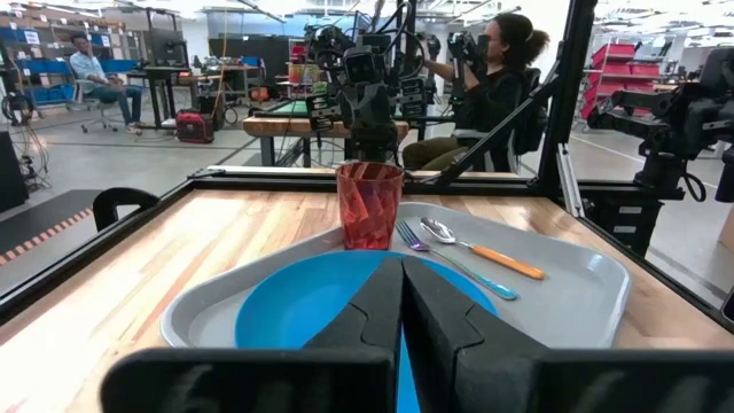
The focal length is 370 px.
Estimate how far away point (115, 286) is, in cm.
43.0
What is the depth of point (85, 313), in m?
0.384
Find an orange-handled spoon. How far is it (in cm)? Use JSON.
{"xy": [431, 225], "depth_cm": 59.2}
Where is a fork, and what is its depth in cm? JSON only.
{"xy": [411, 240], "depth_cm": 55.1}
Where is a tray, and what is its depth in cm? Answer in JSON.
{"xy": [567, 310], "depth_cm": 40.7}
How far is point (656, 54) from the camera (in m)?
4.719
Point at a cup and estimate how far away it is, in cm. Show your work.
Pixel: (362, 233)
Edges: (340, 205), (397, 205)
Size in the image = 397 - 340 = 57 px
Actual size ≈ 7.6 cm
Depth = focal length · actual size / size in the image = 370 · 7.6 / 57 = 49.3 cm
